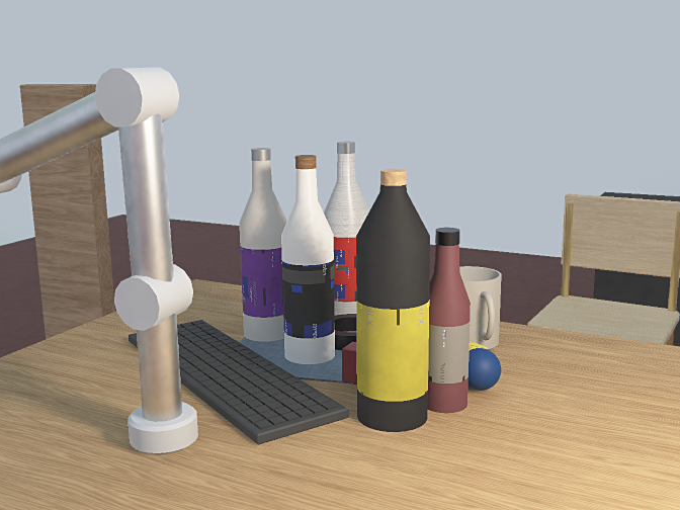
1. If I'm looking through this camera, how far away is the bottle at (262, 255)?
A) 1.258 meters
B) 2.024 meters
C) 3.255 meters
A)
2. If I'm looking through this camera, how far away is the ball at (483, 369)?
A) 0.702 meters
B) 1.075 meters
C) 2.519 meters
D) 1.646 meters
B)
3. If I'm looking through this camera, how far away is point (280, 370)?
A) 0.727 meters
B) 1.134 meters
B)
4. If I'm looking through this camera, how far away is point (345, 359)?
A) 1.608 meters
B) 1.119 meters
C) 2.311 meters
B)
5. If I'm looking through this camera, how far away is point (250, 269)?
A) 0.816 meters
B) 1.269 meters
B)
